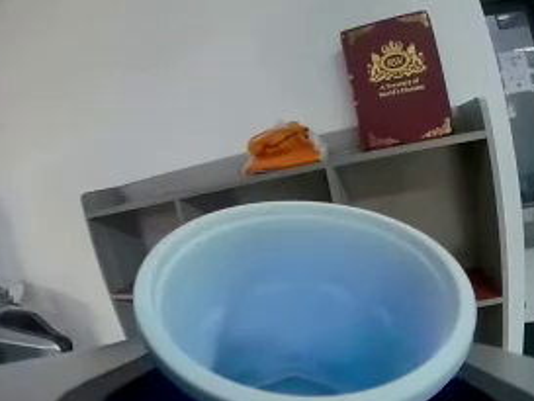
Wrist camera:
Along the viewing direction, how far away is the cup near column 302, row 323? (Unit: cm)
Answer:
approximately 9.9cm
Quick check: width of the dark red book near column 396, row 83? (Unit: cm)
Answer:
approximately 15.8cm
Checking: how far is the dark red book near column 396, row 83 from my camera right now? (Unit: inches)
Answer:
approximately 18.8in
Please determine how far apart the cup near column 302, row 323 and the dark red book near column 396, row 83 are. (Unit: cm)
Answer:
approximately 47.0cm
